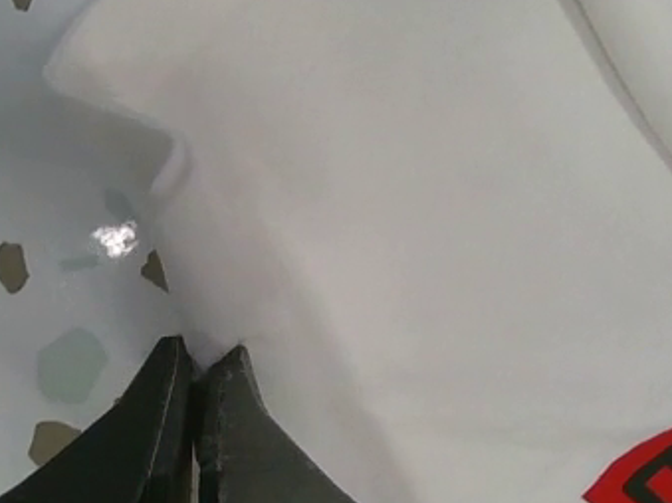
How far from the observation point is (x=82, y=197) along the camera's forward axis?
0.185 meters

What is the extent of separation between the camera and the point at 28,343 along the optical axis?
7.70 inches

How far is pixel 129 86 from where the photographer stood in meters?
0.178

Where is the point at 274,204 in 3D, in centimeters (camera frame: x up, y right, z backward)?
(1.2, -1.6, -20.0)

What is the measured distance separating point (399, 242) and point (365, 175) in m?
0.022

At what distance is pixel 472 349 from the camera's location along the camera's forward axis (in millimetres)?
235

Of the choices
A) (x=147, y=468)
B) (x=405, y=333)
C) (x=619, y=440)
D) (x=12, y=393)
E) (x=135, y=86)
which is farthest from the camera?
(x=619, y=440)

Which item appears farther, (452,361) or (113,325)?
(452,361)

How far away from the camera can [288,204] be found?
20.1 cm

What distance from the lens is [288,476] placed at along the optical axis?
84 millimetres

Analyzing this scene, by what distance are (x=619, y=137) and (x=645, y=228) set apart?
31 millimetres

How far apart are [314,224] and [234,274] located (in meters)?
0.025

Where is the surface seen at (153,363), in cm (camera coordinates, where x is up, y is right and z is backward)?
(-1.9, -3.0, -12.7)

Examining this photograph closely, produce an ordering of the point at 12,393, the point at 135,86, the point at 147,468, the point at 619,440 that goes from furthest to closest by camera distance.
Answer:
the point at 619,440 > the point at 12,393 > the point at 135,86 > the point at 147,468

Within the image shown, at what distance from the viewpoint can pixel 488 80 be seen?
0.203m

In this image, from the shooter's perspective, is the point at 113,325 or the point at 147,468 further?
the point at 113,325

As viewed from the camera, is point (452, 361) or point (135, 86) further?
point (452, 361)

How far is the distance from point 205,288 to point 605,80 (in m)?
0.120

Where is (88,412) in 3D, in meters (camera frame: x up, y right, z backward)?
(-0.045, -0.068, -0.208)

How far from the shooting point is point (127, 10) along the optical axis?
0.561ft

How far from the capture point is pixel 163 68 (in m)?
0.179

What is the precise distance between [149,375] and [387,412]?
127 mm

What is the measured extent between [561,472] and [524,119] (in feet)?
0.400
